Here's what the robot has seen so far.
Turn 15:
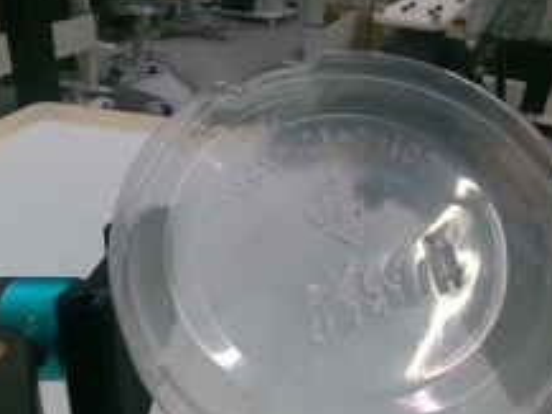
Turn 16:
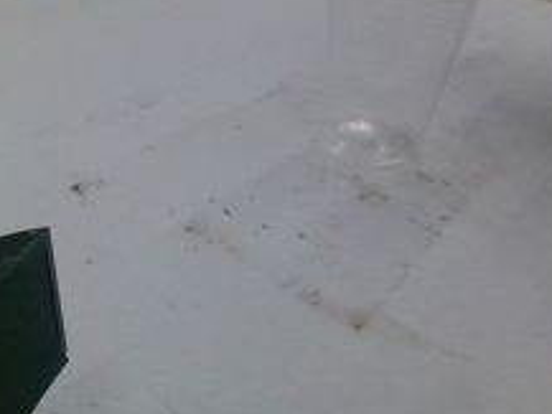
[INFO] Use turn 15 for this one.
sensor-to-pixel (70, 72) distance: 284 centimetres
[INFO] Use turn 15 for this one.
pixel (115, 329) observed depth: 8 centimetres
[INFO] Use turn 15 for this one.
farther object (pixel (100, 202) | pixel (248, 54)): pixel (248, 54)
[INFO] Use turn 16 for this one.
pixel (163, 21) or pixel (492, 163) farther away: pixel (163, 21)
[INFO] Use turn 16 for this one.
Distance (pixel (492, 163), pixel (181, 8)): 25 centimetres
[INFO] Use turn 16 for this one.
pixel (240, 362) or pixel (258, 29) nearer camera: pixel (240, 362)
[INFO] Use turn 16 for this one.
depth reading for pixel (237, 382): 15 centimetres
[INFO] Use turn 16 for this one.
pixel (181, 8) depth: 41 centimetres
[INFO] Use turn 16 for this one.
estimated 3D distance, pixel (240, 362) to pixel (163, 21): 29 centimetres
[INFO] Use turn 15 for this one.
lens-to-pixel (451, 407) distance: 7 centimetres
